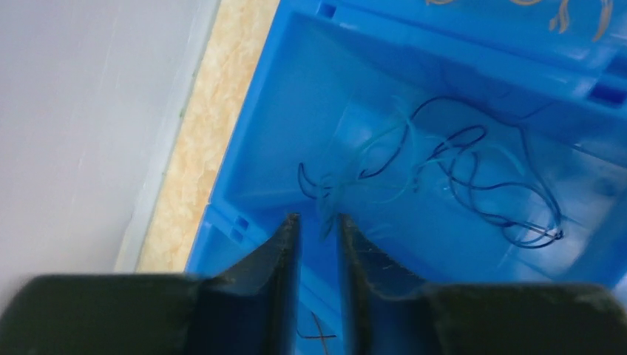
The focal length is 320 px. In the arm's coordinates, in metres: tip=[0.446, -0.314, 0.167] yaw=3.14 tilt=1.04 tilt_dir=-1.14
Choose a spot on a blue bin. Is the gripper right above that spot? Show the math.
Blue bin: pixel (441, 42)
Where the gripper would land: (416, 205)
Error right in the image ≈ 0.049 m
Error up in the image ≈ 0.081 m
Image right, in the arm's axes = (cos(yaw), sin(yaw)) = (cos(3.14), sin(3.14)) = (-1.000, 0.002)
Image up, in the arm's axes = (-sin(yaw), cos(yaw)) = (-0.002, -1.000)
Move = error right × image right + error up × image up = 0.049 × (-1.000, 0.002) + 0.081 × (-0.002, -1.000) = (-0.049, -0.081) m
Goal = tip + move = (0.446, -0.314) + (-0.049, -0.081) = (0.397, -0.395) m
Length of the move = √((-0.049)² + (-0.081)²) = 0.095 m
Lined up (within 0.02 m)? 0.095 ≥ 0.02, so no
